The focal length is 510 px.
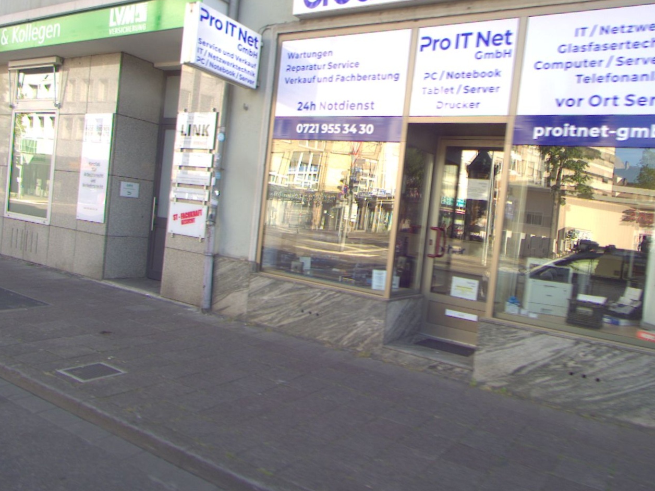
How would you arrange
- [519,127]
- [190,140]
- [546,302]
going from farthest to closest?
1. [190,140]
2. [546,302]
3. [519,127]

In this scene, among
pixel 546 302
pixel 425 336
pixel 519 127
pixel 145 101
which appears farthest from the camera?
pixel 145 101

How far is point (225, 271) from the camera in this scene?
640 cm

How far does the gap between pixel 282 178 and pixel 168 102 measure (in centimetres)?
299

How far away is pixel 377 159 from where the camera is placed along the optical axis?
309 inches

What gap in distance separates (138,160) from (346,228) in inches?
134

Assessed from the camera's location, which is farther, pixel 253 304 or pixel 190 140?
pixel 190 140

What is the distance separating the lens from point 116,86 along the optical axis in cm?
773

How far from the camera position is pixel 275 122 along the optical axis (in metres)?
6.04

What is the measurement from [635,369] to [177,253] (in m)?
5.44

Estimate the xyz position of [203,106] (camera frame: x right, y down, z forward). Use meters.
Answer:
(-1.55, -1.70, 6.67)

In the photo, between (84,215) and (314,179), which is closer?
(314,179)

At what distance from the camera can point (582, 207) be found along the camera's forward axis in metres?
15.2

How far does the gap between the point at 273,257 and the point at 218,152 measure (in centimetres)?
139

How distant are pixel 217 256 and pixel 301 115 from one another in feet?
6.53

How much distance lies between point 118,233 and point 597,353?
6.71m

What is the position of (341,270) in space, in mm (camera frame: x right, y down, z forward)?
(175, 282, 6135)

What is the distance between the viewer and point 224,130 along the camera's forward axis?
21.0ft

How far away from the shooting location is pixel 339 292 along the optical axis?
5.42 metres

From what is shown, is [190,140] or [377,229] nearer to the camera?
[190,140]

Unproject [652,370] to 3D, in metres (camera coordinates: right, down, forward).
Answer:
(2.50, 0.93, 3.78)

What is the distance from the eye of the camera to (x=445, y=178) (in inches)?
225

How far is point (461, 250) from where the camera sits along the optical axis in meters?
8.25
